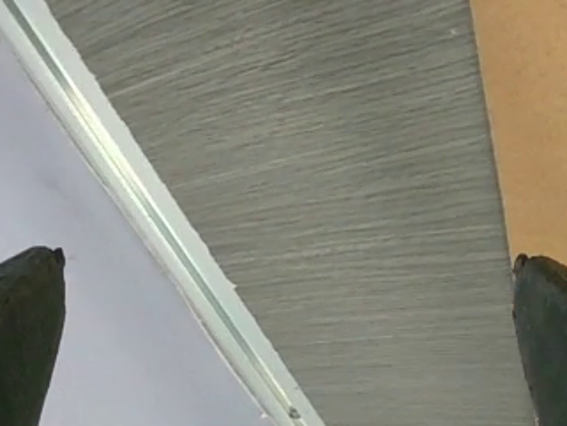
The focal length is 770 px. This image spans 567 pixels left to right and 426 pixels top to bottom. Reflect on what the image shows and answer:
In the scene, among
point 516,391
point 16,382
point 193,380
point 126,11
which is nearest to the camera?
point 16,382

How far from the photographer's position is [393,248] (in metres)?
0.29

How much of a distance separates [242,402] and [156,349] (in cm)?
8.0

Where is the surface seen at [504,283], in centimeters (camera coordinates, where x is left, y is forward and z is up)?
(-8.2, 28.3, -2.6)

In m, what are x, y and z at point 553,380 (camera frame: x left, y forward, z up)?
(-0.044, 0.124, -0.027)

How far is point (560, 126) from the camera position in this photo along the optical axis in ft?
0.76

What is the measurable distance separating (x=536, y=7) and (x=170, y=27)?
0.12 metres

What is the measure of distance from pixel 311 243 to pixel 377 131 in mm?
66

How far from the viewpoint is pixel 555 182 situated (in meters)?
0.24

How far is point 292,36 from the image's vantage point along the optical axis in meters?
0.25

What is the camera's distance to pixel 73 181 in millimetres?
400

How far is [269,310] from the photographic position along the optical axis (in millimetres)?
350

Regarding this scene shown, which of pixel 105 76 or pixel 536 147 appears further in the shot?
pixel 105 76

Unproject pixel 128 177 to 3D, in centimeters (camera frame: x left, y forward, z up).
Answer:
(7.0, 34.9, 1.6)

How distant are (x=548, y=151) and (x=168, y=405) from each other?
0.27 metres

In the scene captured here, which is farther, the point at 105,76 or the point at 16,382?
the point at 105,76

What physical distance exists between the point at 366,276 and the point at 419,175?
0.06 meters

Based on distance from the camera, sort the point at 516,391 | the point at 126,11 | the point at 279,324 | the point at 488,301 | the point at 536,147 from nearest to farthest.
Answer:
the point at 536,147, the point at 126,11, the point at 488,301, the point at 516,391, the point at 279,324

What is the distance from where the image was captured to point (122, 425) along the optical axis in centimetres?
40.5

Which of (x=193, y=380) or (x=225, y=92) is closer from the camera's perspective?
(x=225, y=92)

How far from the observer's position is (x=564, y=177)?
24.2 centimetres

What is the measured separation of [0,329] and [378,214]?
187mm

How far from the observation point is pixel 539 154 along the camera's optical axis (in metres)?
0.24
